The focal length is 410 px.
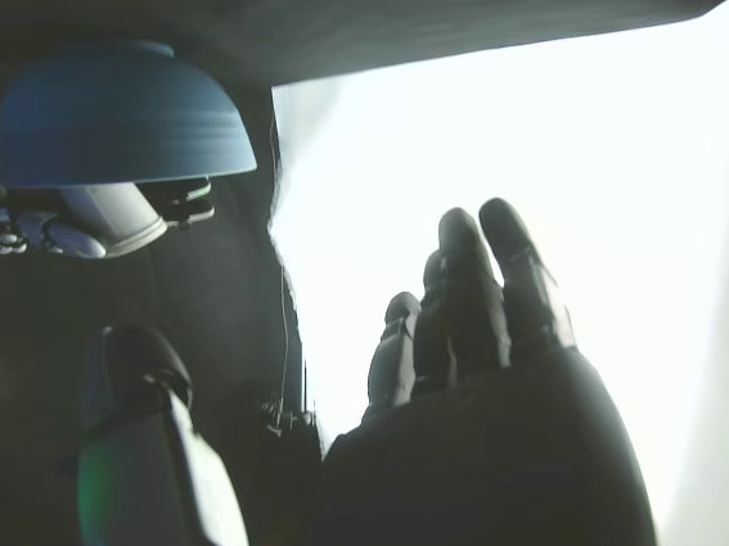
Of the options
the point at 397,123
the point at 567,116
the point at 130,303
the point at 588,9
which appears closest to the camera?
the point at 588,9

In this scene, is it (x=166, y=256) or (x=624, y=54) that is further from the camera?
(x=166, y=256)

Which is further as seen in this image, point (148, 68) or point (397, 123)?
point (397, 123)

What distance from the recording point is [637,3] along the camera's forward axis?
16.8 centimetres

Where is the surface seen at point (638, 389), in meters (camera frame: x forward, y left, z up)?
(0.264, -0.191, -0.082)

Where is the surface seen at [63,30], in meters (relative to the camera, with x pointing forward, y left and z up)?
(0.184, 0.136, 0.110)

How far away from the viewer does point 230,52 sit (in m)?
0.229

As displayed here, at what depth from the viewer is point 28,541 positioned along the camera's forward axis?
57.7 centimetres

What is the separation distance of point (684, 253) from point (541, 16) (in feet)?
0.511

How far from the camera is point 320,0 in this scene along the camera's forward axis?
0.531 feet

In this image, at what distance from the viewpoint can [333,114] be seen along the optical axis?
0.359 m

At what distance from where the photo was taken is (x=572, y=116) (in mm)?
237

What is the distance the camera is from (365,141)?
0.349 meters

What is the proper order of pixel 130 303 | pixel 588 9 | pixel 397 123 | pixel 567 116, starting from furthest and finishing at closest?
pixel 130 303
pixel 397 123
pixel 567 116
pixel 588 9

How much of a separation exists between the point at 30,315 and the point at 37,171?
52.2 cm

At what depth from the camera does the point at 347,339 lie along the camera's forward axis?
47.4 centimetres

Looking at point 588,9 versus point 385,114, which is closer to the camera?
point 588,9

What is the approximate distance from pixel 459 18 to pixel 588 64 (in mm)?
88

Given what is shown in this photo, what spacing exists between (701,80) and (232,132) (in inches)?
9.63

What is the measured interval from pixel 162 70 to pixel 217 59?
0.178 feet

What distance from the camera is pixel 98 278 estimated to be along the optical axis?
60.9 centimetres

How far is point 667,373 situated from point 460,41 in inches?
9.72

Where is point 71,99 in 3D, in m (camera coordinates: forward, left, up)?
(0.185, 0.132, 0.078)
